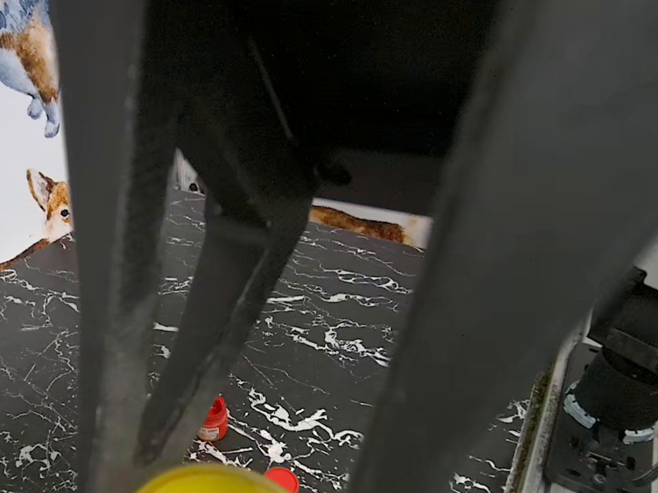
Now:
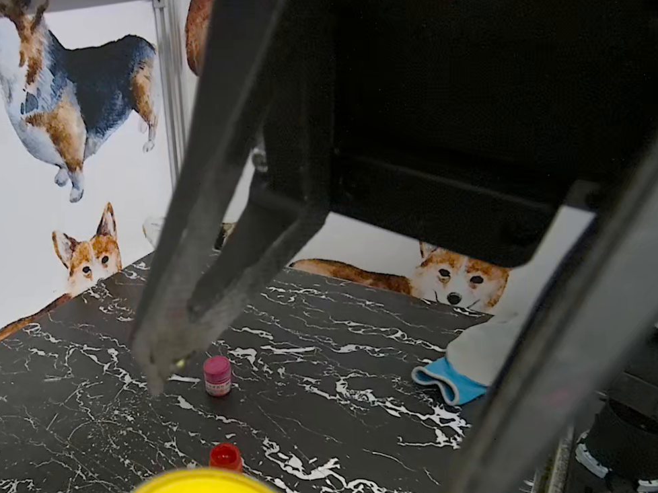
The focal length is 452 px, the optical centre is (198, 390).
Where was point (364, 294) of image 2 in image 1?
[356, 241]
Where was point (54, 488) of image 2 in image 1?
[32, 440]
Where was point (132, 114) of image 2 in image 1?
hidden
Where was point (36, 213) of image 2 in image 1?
[8, 148]
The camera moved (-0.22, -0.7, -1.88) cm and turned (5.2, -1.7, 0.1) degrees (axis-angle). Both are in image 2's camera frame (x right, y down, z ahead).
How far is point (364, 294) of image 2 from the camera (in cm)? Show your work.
In image 1: (356, 241)
Lens distortion: small, but non-square pixels can throw off triangulation
Depth ~ 72.2 cm
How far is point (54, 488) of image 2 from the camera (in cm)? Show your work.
In image 1: (32, 440)
Lens distortion: small
Corrected for the turn = (32, 440) rotated by (-5.2, 1.7, -0.1) degrees = (45, 482)
Parallax in x = 45 - 54 = -9 px, too small to triangulate
Depth ~ 47.1 cm
